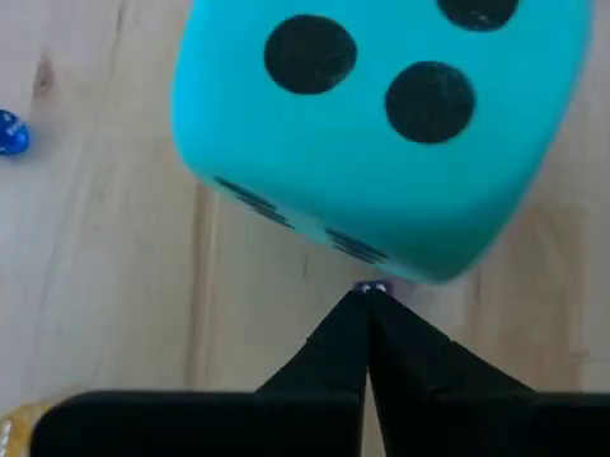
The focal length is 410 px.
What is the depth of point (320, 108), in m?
0.081
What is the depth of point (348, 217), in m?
0.082
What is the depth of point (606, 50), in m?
0.165
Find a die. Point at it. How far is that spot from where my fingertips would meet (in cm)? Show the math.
Where the fingertips would meet: pixel (366, 304), depth: about 11.0 cm
Die: pixel (369, 109), depth: about 8.0 cm
Forward = object depth - fingertip depth = 8.0 - 11.0 = -3.0 cm
Right of the fingertips: about -0.2 cm
Down from the fingertips: about -4.3 cm
Total distance = sqrt(forward^2 + right^2 + down^2) = sqrt((-3.0)^2 + (-0.2)^2 + (-4.3)^2) = 5.2 cm
